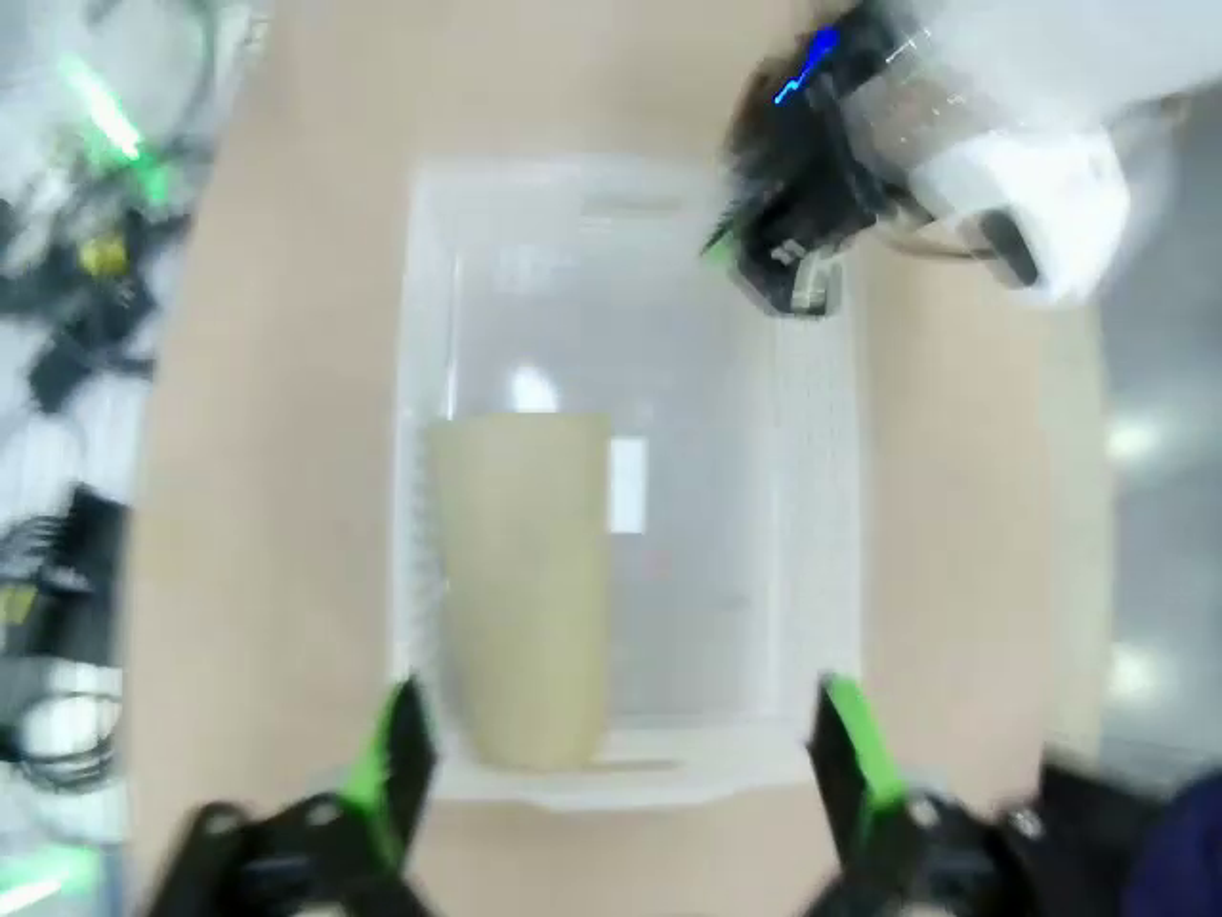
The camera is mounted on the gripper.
Which way should I slide the picture under the crop box to centre the basket at x=821, y=497, left or right?
Left
Someone directly in front of the camera, looking back at it, wants to face the basket at x=821, y=497. Should they turn left or right?
Left
